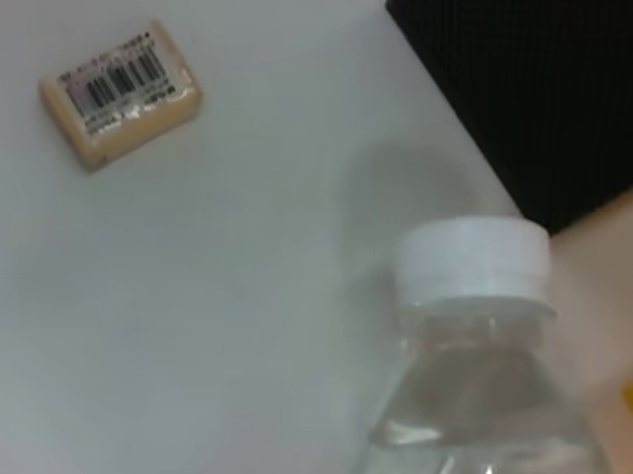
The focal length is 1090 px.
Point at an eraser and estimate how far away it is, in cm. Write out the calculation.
Location: (134, 91)
Edge pixels: (60, 128), (187, 63)
Size in the image = √((187 - 60)² + (128 - 63)²) = 143 px
Physical size ≈ 3.3 cm
Distance = focal length · physical size / size in the image = 1090 · 3.3 / 143 = 25.2 cm
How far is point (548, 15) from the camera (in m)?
0.219
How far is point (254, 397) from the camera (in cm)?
25.0
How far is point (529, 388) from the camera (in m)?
0.211
